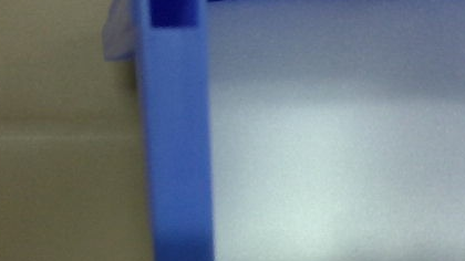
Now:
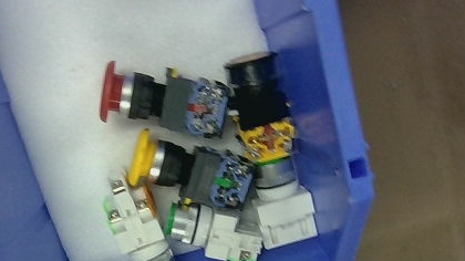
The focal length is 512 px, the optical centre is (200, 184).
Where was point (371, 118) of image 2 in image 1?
out of view
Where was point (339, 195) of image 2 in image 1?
out of view
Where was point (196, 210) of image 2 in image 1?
out of view
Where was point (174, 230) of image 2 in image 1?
out of view
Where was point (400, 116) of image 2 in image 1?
out of view
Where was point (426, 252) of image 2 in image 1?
out of view
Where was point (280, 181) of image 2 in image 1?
out of view
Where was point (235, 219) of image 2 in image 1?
out of view
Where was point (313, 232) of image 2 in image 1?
out of view
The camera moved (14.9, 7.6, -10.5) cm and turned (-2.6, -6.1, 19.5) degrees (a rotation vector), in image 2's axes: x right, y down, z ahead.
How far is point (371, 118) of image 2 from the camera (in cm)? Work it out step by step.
Match in image 1: out of view, so can't triangulate
Depth ≈ 38.6 cm
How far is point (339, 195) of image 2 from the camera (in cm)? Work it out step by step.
Match in image 1: out of view, so can't triangulate
Depth ≈ 26.5 cm
